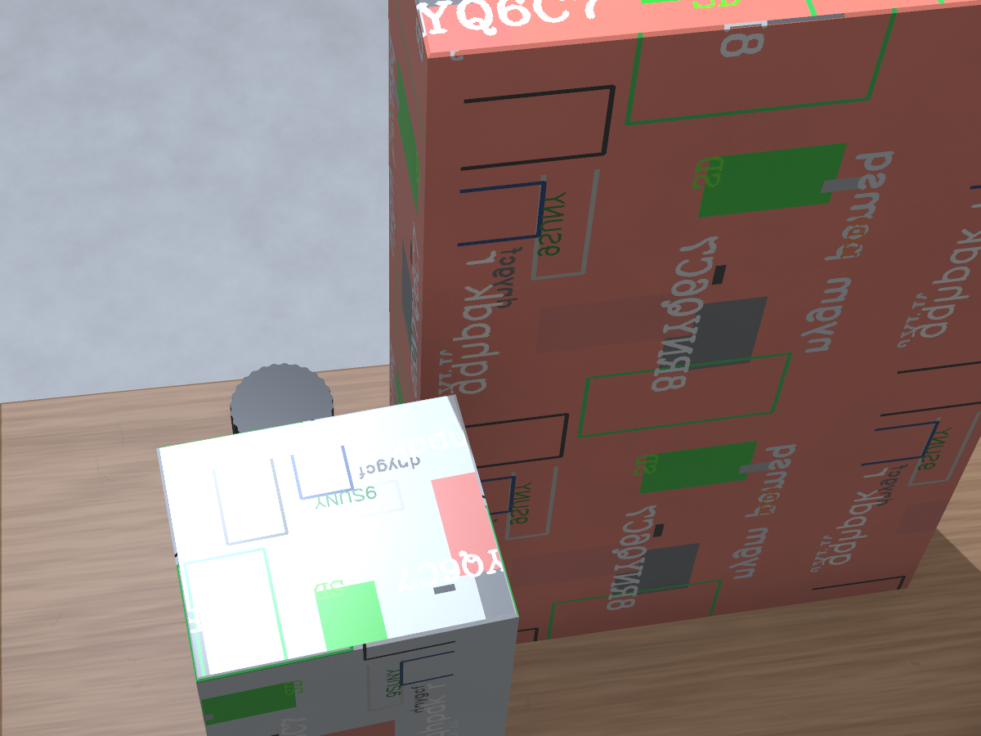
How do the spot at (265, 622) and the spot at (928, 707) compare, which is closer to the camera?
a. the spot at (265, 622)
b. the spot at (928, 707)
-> a.
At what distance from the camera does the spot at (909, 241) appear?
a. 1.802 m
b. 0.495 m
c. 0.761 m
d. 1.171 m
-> b.
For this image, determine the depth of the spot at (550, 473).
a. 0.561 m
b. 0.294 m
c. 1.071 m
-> a.
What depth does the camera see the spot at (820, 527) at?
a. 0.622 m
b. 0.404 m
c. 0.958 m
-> a.
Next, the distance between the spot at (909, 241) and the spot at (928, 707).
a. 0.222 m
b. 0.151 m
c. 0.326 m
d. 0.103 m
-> a.
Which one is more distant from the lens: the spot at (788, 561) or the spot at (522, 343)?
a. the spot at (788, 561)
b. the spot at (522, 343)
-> a.
